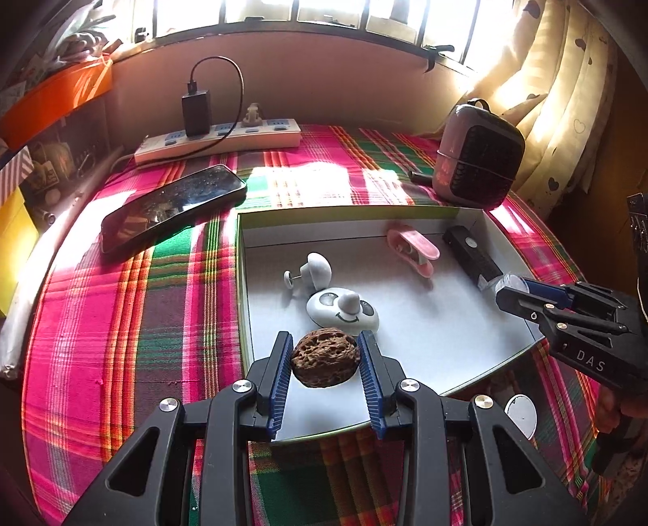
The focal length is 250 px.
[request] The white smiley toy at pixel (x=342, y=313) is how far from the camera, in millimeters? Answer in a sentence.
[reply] The camera is separated from the white smiley toy at pixel (x=342, y=313) by 140mm.
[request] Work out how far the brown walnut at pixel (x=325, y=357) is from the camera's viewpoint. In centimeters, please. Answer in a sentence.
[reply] The z-distance from the camera to the brown walnut at pixel (x=325, y=357) is 10.1cm.
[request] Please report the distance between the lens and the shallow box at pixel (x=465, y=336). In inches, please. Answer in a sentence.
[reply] The shallow box at pixel (x=465, y=336) lies at roughly 6.5in from the camera.
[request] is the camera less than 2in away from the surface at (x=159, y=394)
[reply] no
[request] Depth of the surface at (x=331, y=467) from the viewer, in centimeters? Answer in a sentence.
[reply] In camera coordinates, the surface at (x=331, y=467) has a depth of 10.6cm.
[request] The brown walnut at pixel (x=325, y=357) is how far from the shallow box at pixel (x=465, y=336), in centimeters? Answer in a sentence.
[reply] The actual distance between the shallow box at pixel (x=465, y=336) and the brown walnut at pixel (x=325, y=357) is close to 12.6cm.
